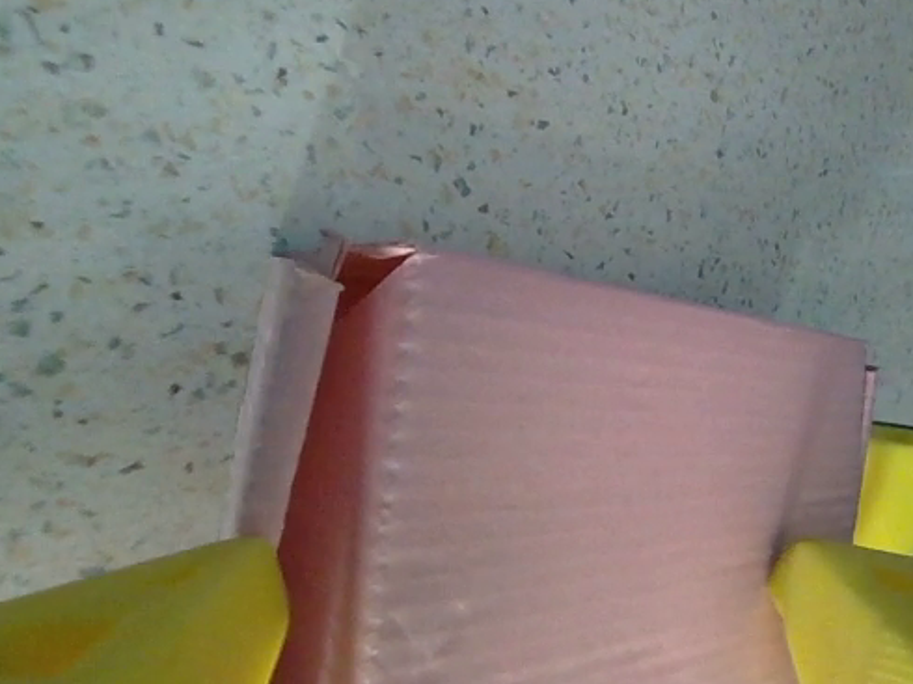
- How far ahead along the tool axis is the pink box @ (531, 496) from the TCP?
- ~3 centimeters
